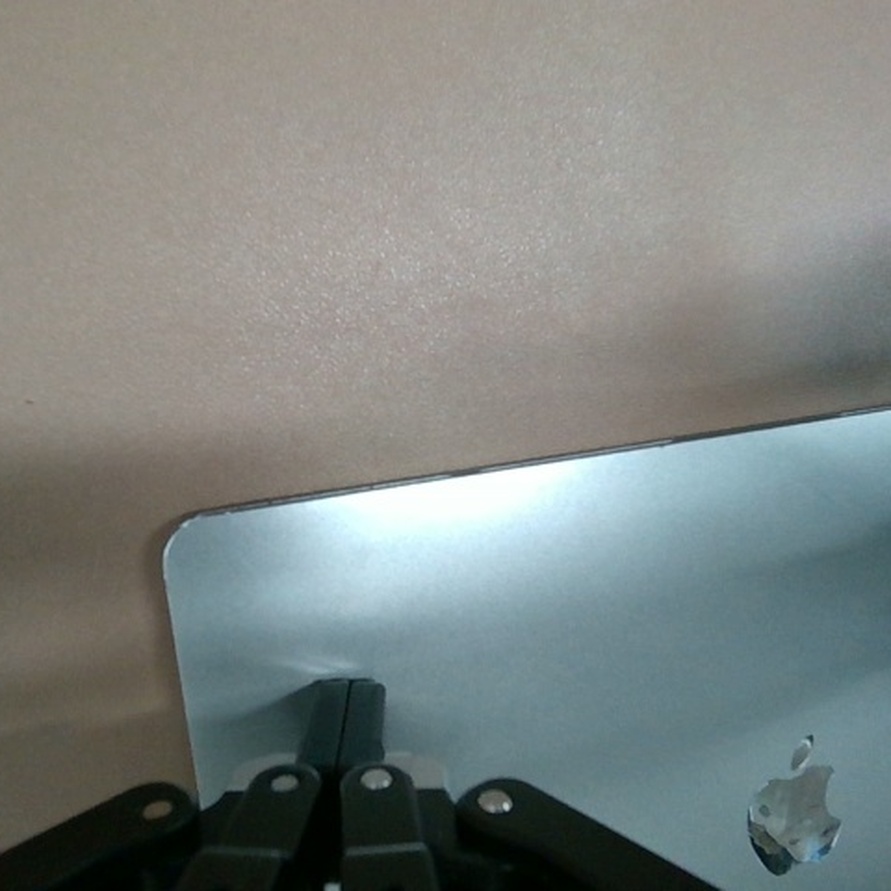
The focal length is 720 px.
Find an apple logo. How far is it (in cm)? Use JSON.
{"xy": [791, 825], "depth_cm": 20.6}
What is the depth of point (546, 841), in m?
0.10
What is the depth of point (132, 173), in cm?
14.9
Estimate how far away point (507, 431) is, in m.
0.18
